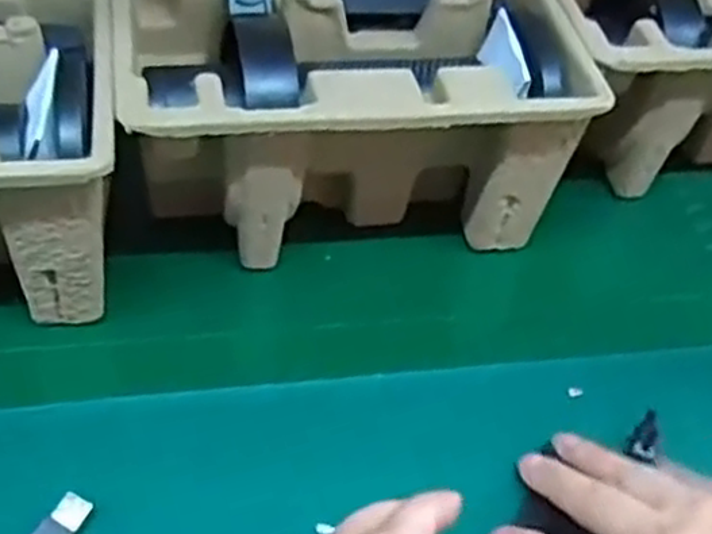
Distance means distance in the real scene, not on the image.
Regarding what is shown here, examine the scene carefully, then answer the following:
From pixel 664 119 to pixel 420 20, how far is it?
0.141m

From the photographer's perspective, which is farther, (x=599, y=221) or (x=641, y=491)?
(x=599, y=221)

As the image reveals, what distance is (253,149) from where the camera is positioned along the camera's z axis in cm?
42.1

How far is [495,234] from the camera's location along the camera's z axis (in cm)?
50.5

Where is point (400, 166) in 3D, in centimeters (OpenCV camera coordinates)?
(2.3, -5.2, 49.1)

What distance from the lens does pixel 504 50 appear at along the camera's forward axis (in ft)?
1.544

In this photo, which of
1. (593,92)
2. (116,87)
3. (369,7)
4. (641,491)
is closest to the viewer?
(641,491)

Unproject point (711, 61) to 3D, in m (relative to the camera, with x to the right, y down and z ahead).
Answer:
(0.179, -0.103, 0.480)

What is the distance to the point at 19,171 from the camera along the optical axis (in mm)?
365

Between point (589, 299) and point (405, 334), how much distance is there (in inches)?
4.34

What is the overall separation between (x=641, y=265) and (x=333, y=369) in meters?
0.187

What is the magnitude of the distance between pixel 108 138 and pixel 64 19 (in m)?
0.104

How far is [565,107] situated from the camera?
17.08 inches

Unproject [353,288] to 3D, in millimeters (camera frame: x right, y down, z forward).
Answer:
(-2, 12, 516)

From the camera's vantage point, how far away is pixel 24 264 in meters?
0.408

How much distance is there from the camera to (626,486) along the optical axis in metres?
0.363

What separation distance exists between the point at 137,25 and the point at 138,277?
130 millimetres

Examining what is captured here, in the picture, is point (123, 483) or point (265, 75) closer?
point (123, 483)

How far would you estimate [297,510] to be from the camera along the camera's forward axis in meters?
0.392

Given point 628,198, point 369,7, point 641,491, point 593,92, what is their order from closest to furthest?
point 641,491 < point 593,92 < point 369,7 < point 628,198

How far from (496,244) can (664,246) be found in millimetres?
104

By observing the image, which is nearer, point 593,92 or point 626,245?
point 593,92

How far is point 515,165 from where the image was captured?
462mm
